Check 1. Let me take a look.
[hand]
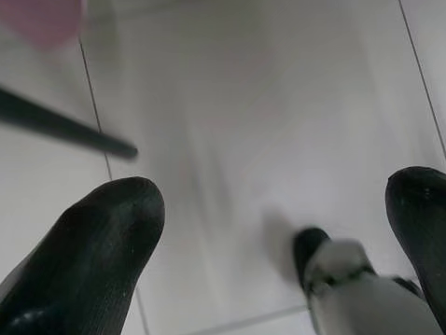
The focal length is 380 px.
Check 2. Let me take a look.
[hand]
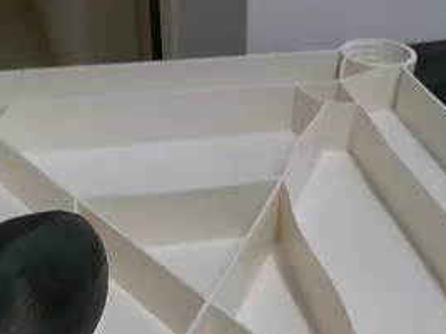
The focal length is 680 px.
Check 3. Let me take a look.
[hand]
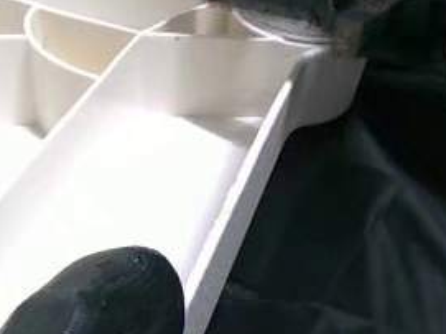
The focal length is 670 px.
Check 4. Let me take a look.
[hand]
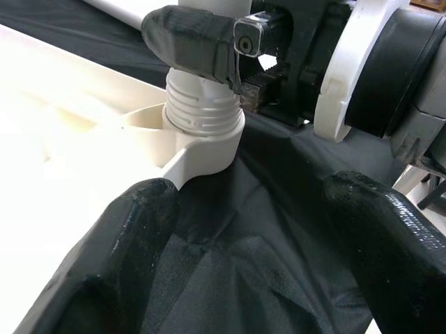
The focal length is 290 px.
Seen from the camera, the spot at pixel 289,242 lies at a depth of 17 centimeters.
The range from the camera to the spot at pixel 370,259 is 7 centimeters.
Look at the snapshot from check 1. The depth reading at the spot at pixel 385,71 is 63 centimeters.
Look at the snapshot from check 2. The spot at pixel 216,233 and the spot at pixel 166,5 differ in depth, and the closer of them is the spot at pixel 216,233.
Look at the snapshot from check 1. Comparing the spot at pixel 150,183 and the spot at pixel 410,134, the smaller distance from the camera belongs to the spot at pixel 150,183.
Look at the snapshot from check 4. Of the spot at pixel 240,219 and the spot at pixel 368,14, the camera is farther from the spot at pixel 240,219.
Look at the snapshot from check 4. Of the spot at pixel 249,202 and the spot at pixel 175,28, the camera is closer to the spot at pixel 175,28.
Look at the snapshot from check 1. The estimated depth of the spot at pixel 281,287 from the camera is 61 centimeters.
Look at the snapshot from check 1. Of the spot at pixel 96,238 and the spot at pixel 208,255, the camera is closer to the spot at pixel 96,238.
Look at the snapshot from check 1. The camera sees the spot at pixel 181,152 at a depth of 65 centimeters.
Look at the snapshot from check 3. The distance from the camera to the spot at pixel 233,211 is 16 centimeters.
